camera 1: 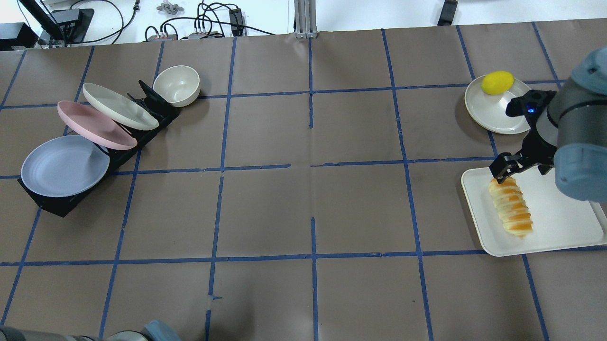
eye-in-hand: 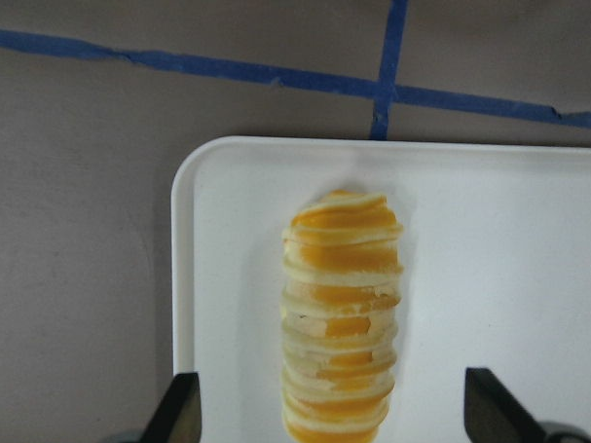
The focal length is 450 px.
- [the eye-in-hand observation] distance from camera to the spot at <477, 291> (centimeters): 28
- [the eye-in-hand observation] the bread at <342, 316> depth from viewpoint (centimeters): 23
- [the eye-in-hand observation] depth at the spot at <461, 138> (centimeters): 26
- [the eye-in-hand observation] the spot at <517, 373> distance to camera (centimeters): 30
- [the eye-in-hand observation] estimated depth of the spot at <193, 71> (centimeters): 24
